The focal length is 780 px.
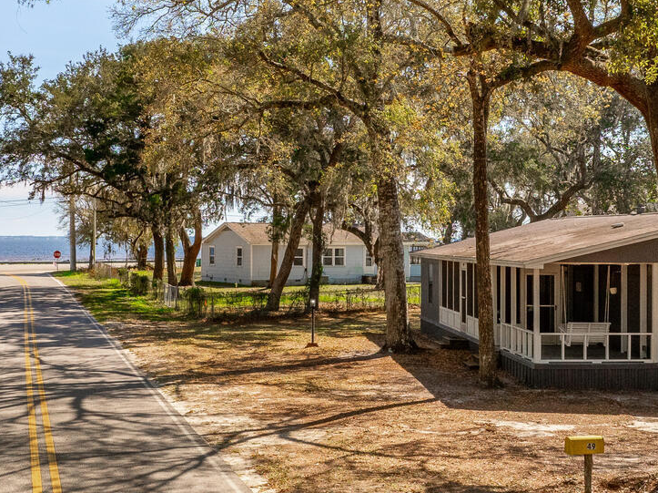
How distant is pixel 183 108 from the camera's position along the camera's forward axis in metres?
26.9

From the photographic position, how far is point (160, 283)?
167ft

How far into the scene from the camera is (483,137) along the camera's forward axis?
1817 centimetres

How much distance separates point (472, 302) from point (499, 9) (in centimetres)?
1537

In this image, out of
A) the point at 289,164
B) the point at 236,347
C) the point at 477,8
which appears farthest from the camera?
the point at 289,164

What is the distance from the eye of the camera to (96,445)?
499 inches

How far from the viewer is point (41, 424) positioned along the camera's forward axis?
14.0 meters

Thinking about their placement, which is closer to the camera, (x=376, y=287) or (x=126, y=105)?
(x=126, y=105)

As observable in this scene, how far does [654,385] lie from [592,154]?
29.8m

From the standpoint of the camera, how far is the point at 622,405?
691 inches

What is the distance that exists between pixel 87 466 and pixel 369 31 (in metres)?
14.9

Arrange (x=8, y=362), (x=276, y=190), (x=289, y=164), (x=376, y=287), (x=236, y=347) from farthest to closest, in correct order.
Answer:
(x=376, y=287), (x=276, y=190), (x=289, y=164), (x=236, y=347), (x=8, y=362)

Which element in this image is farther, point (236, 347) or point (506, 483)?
point (236, 347)

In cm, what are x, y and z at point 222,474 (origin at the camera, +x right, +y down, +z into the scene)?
(-154, 328, 1130)

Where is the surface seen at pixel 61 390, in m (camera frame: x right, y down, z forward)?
(-5.96, 3.19, 17.36)

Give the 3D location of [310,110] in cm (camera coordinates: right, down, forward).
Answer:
(-68, -500, 2863)

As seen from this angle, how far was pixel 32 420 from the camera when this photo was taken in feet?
47.0

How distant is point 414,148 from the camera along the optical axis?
26.2 metres

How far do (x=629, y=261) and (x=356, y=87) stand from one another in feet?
29.9

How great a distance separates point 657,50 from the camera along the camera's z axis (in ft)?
34.2

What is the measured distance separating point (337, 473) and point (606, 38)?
7501 mm

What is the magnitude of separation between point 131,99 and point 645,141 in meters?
29.3

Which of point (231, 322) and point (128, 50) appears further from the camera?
point (128, 50)
